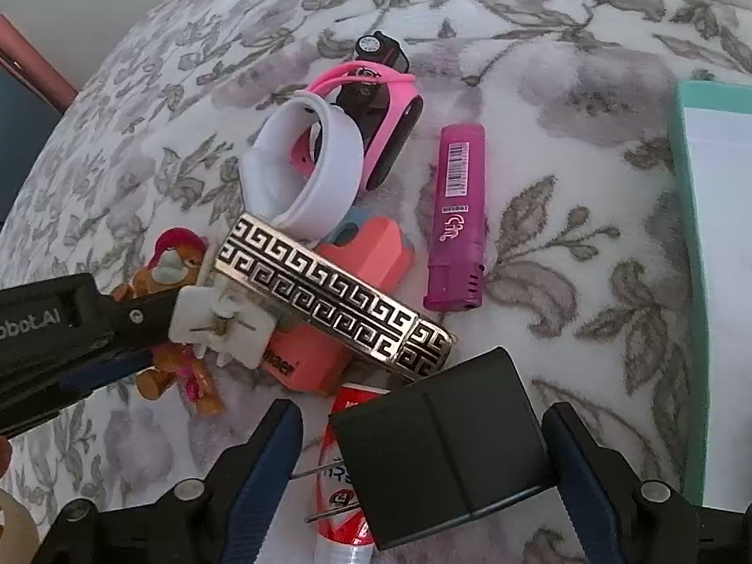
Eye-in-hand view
* **nearer item, the black toy car vs the gold patterned bar:** The gold patterned bar.
* **required jaw opening for the magenta highlighter:** 0.8 inches.
* **greater camera distance (the magenta highlighter, the red-white tube):** The magenta highlighter.
* **direct distance the black plug adapter at (x=445, y=448)–the black toy car at (x=382, y=49):** 6.8 inches.
* **sensor-to-black plug adapter distance:** 3.9 inches.
